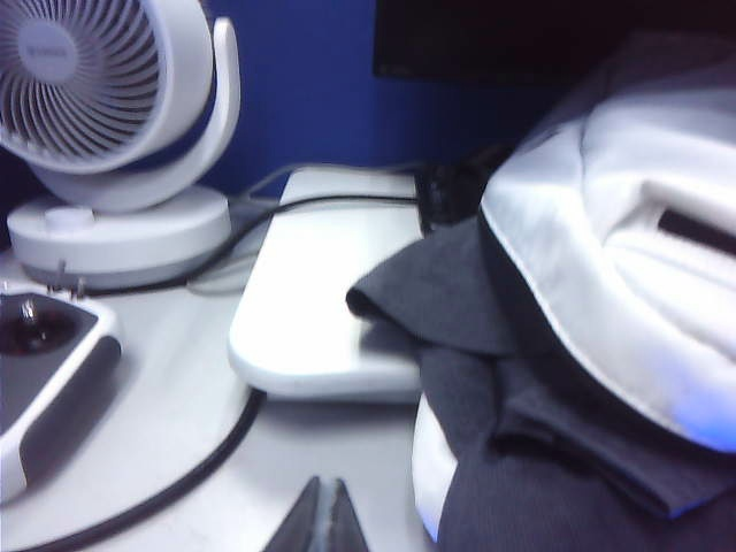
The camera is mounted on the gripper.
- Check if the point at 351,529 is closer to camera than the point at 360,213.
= Yes
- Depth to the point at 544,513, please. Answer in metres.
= 0.18
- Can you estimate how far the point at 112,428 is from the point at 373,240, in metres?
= 0.27
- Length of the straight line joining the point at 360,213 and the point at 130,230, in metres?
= 0.23
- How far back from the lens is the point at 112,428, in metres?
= 0.34
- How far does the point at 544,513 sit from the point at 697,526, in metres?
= 0.05
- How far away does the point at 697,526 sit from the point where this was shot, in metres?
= 0.17
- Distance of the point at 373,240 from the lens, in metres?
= 0.50
